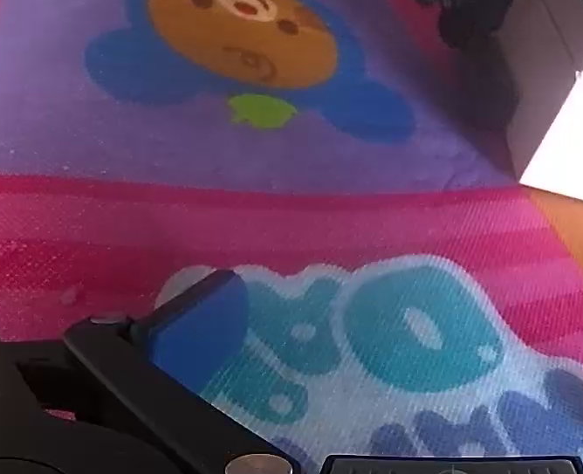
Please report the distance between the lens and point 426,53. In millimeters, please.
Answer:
Maybe 294 millimeters.
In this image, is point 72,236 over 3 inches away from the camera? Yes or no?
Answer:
yes
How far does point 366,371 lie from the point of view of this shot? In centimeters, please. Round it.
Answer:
That's 17 centimeters.
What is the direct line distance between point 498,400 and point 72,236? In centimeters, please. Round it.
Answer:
They're about 12 centimeters apart.
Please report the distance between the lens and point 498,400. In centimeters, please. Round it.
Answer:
Looks like 17 centimeters.
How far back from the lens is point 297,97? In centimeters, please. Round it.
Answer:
Point 297,97 sits about 24 centimeters away.
